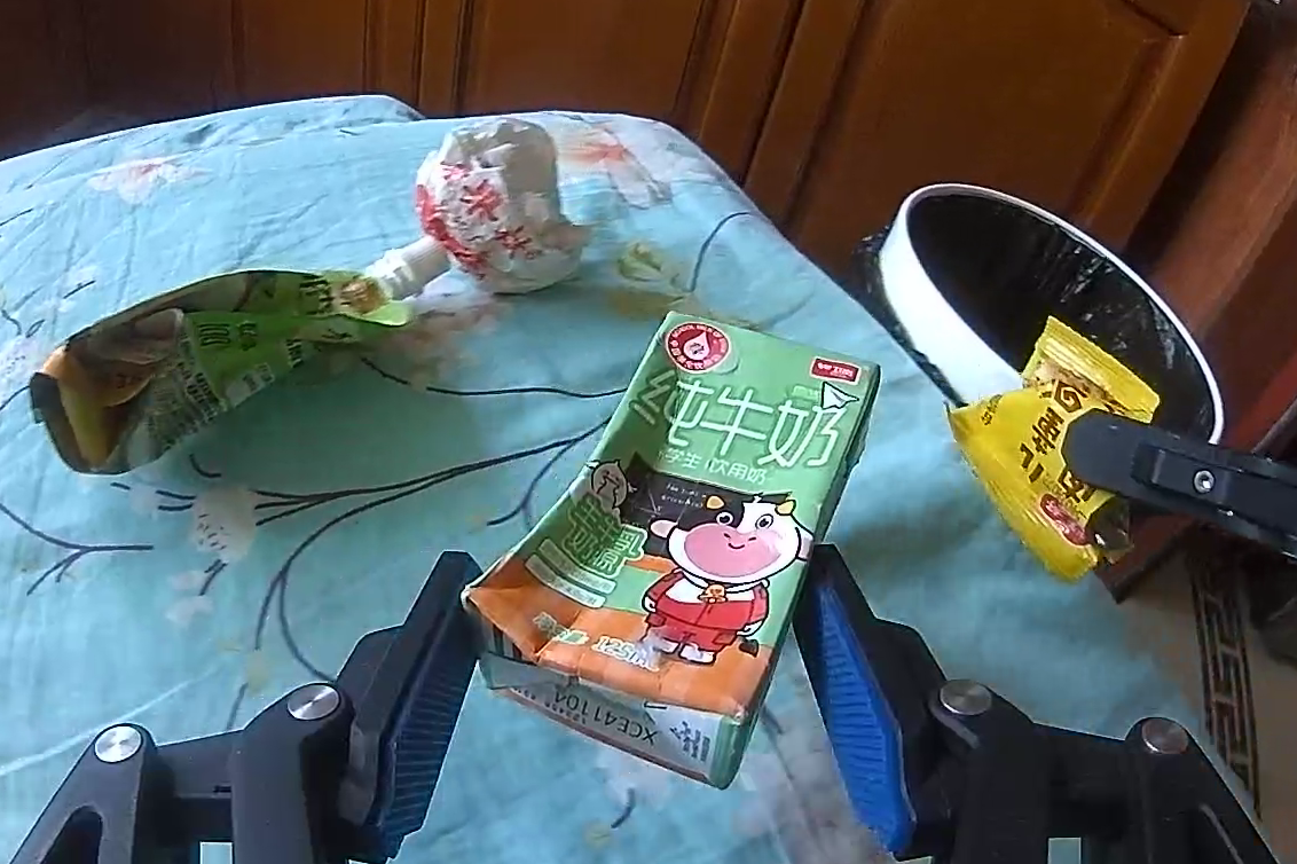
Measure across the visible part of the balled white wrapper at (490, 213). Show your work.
Actual size ≈ 5.1 cm
Opposite edges: (424, 237), (559, 188)
Size in pixels = √((559 - 424)² + (237 - 188)²) = 144 px
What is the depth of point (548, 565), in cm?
10.9
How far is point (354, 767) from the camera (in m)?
0.068
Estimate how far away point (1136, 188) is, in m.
0.637
